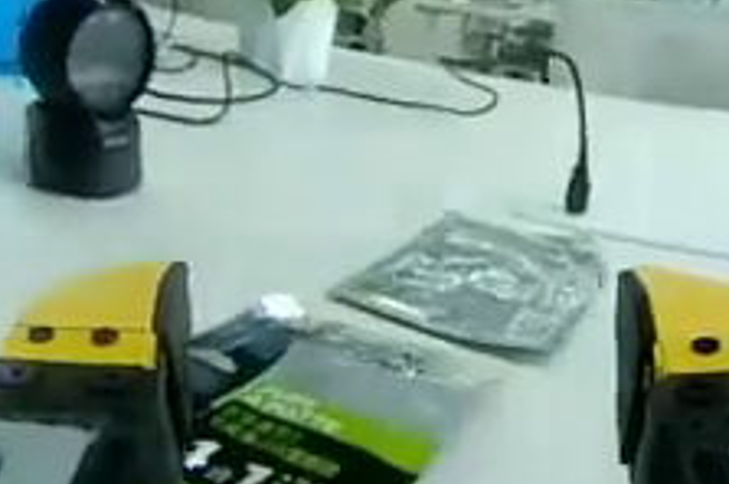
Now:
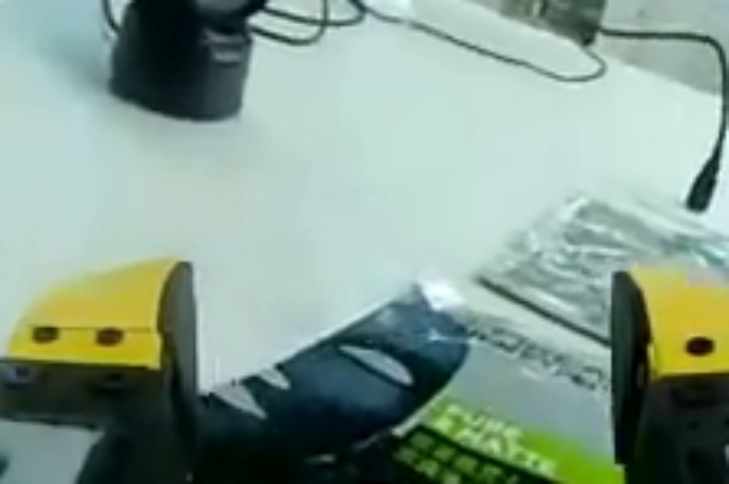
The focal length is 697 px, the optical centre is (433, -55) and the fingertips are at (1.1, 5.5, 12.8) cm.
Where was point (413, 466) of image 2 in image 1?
[221, 428]
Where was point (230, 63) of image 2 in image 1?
[119, 146]
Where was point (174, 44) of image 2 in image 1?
[75, 137]
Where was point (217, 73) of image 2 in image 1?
[109, 156]
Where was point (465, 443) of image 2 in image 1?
[269, 411]
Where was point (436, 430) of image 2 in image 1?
[247, 403]
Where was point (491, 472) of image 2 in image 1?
[283, 431]
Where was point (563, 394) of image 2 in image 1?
[368, 375]
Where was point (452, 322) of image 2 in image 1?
[285, 326]
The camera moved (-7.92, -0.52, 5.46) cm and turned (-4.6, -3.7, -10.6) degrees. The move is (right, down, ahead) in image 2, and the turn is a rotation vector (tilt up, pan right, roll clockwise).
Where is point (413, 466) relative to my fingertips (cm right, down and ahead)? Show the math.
Same point in image 1: (221, 428)
Lens distortion: too large to triangulate
Depth by eye ≈ 14.1 cm
Right of the camera ≈ -0.5 cm
Down from the camera ≈ 13.3 cm
From the fingertips = (right, down, depth) − fingertips = (-0.5, 13.3, 14.1) − (1.1, 5.5, 12.8) = (-1.6, 7.8, 1.3) cm
Is that point where the fingertips would close? no
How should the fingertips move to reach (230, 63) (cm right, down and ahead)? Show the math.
Same point in image 1: (119, 146)
Lens distortion: too large to triangulate
Depth by eye ≈ 36.4 cm
Right of the camera ≈ -11.0 cm
Down from the camera ≈ 6.4 cm
From the fingertips = (right, down, depth) − fingertips = (-11.0, 6.4, 36.4) − (1.1, 5.5, 12.8) = (-12.1, 0.9, 23.6) cm
Is that point where the fingertips would close? no
